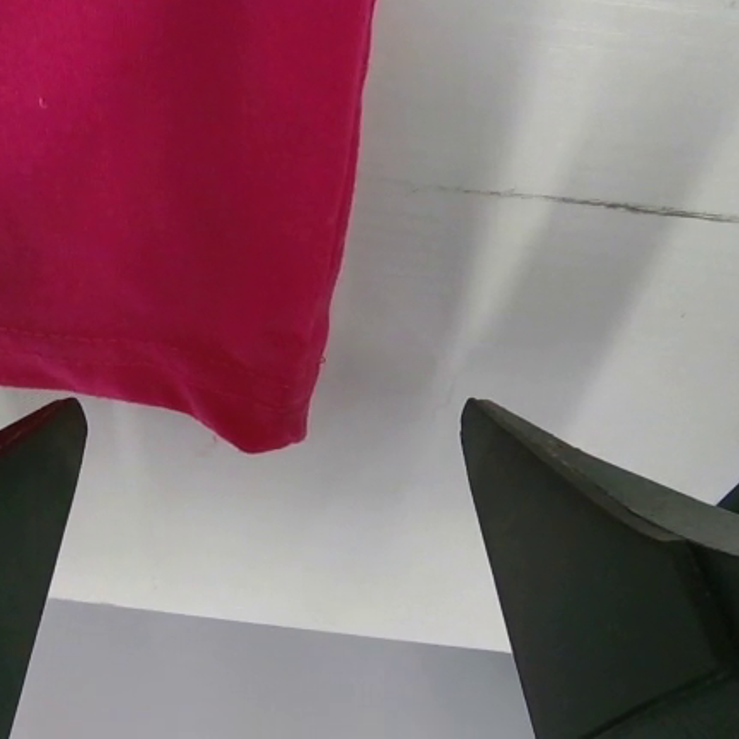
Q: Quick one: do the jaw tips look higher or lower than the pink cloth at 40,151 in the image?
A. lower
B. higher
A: A. lower
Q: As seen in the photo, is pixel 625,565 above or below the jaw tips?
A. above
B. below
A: B. below
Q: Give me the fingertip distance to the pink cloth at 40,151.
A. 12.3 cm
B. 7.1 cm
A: B. 7.1 cm
